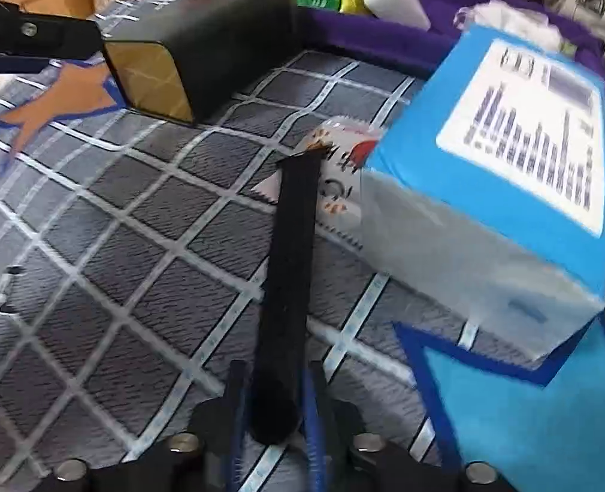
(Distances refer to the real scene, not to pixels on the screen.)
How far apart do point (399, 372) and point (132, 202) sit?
155 millimetres

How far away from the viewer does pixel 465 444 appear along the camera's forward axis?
0.106 meters

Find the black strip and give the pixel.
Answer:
[290, 290]

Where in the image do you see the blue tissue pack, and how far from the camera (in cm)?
(508, 182), 10.1 cm

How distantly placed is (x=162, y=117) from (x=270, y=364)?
0.615ft

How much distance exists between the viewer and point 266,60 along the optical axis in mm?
237

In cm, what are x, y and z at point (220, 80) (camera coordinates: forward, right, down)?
(21.1, -4.9, -10.5)

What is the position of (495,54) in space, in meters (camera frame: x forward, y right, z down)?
(0.148, 0.096, -0.097)

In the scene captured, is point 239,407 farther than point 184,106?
No

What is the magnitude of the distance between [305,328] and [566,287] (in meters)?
0.091

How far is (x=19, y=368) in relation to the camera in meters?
0.132

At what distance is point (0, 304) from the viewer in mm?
152

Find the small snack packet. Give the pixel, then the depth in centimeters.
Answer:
(338, 152), 17.4 centimeters

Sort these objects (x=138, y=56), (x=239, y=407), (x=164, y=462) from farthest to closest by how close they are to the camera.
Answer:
(x=138, y=56)
(x=239, y=407)
(x=164, y=462)

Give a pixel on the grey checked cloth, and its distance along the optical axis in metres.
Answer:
[125,290], 0.152 metres

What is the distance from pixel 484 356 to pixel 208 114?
20.2 cm

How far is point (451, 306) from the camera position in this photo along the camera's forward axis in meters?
0.134

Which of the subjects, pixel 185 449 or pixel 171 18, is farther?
pixel 171 18

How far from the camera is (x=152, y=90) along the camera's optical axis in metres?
0.208

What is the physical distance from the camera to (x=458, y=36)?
0.893 feet

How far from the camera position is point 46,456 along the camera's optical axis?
109 mm
